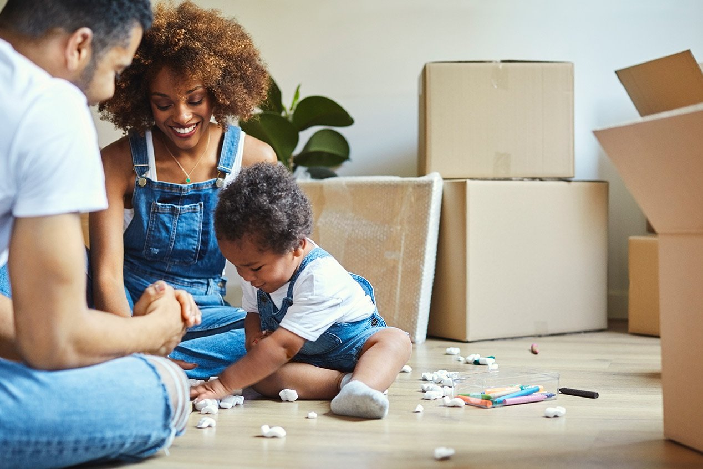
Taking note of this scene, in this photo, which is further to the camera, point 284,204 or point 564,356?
point 564,356

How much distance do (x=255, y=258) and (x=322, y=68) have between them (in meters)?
1.46

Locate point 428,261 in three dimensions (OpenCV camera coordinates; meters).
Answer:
(0.22, 0.08, 2.06)

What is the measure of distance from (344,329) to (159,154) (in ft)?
1.85

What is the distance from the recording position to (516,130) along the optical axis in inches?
82.2

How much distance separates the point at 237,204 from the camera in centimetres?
128

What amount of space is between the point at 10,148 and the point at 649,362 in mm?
1451

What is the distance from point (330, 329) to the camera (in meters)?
1.36

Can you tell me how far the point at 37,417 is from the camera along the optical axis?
0.81 m

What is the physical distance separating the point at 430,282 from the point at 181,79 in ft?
3.06

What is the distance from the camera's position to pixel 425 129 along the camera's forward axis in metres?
2.12

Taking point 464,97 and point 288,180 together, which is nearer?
point 288,180

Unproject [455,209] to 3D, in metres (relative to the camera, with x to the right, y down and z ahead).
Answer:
(0.29, -0.07, 2.06)

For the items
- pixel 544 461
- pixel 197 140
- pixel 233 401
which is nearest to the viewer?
pixel 544 461

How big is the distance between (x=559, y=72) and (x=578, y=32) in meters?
0.49

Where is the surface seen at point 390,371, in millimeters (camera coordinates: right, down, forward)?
(68, 243, 1311)

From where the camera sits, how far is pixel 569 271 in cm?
215

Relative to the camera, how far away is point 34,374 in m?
0.82

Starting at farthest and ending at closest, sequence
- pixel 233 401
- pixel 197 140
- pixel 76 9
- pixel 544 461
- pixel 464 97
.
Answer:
pixel 464 97, pixel 197 140, pixel 233 401, pixel 544 461, pixel 76 9

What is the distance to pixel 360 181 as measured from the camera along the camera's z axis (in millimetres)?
2133

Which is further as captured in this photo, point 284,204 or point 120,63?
point 284,204

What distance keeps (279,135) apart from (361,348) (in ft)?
3.48

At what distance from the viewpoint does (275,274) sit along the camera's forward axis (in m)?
1.30
